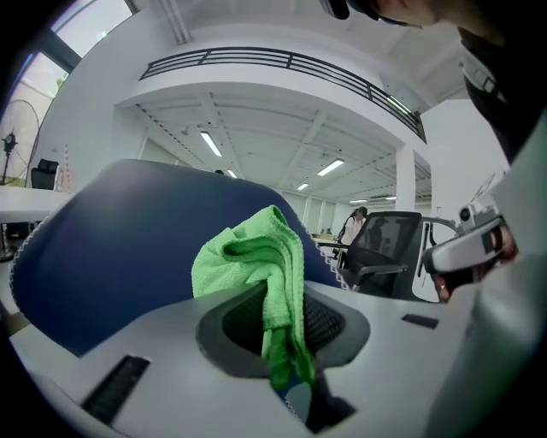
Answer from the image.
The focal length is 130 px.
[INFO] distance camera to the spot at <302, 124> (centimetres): 210
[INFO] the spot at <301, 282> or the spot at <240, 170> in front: spot at <301, 282>
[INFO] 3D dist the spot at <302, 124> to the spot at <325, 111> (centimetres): 73
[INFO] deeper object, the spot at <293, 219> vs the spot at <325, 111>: spot at <325, 111>
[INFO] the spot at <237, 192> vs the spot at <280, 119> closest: spot at <237, 192>
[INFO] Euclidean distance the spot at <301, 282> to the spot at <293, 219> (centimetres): 9
